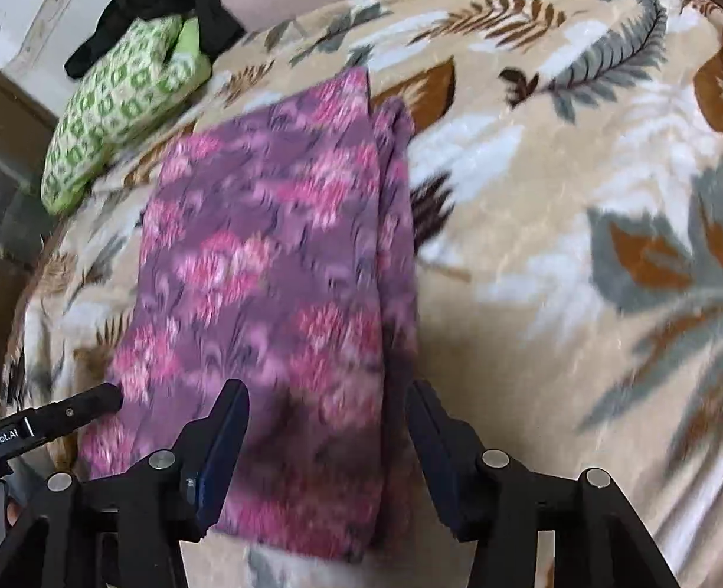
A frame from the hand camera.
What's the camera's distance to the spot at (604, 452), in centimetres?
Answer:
Roughly 11.1 centimetres.
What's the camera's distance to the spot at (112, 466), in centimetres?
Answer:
Roughly 17.6 centimetres.
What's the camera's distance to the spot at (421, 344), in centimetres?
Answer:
Roughly 17.1 centimetres.
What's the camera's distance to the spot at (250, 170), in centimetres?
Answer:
Roughly 22.7 centimetres.
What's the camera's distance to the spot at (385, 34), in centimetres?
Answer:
Roughly 34.8 centimetres.
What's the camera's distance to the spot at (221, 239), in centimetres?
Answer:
Roughly 20.9 centimetres.
